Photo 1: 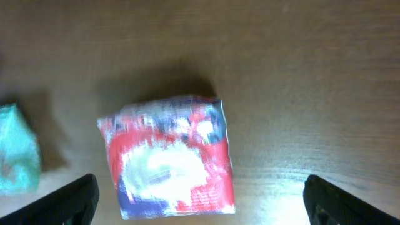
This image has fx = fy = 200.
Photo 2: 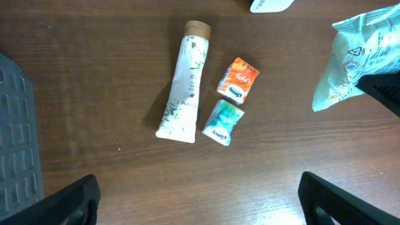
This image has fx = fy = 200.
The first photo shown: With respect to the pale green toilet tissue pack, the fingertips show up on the right side of the frame.
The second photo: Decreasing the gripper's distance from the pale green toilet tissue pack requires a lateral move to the right.
